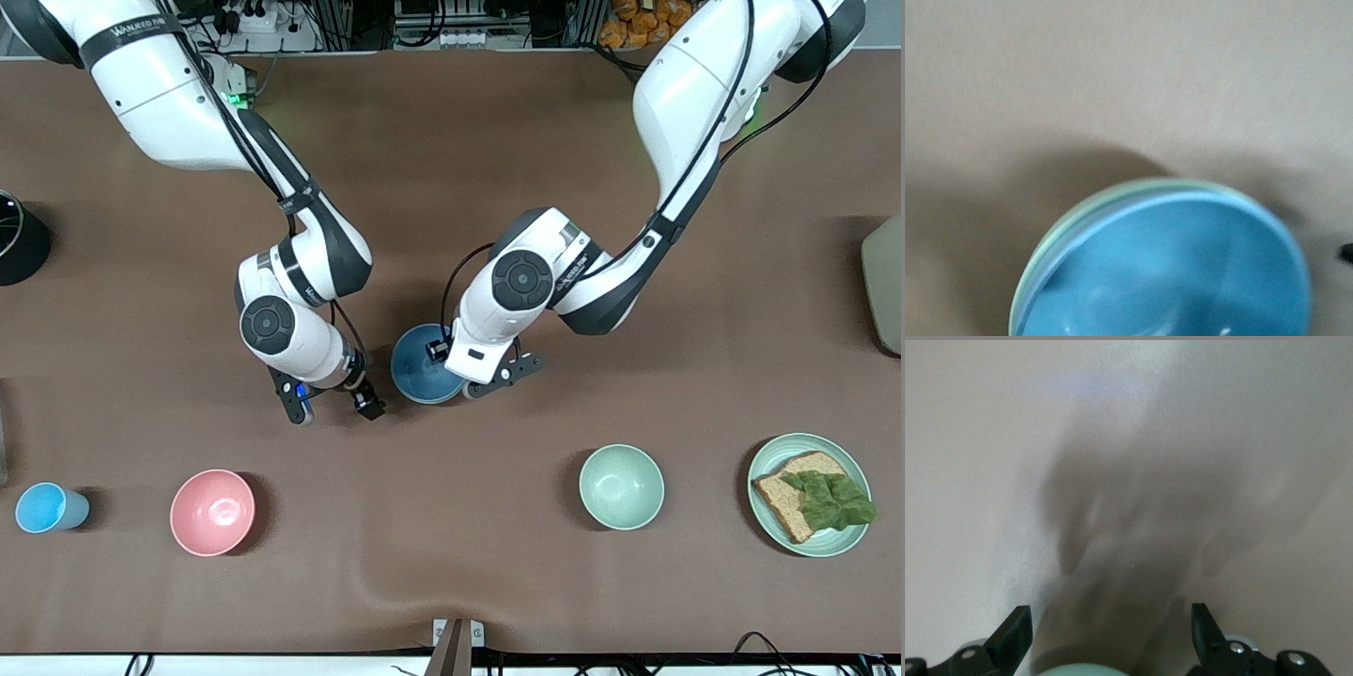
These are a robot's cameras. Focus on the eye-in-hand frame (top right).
Who's farther from the camera here, the blue bowl at pixel column 1167, row 318 or the green bowl at pixel column 1049, row 243?
The blue bowl.

Camera distance of the point at column 1137, row 88? Roughly is fine.
Roughly 22 cm.

Tell me the distance from the viewpoint to the point at column 974, row 197. Roughly is fine.
Roughly 22 cm.

From the viewpoint of this shot, is the point at column 1246, row 305 under 30 cm away?
Yes.

Quick one: depth of the point at column 1137, row 299? Roughly is fine.
Roughly 23 cm.

How far does the point at column 1051, row 162 lie from the point of view of this shot? Roughly is fine.
Roughly 22 cm.

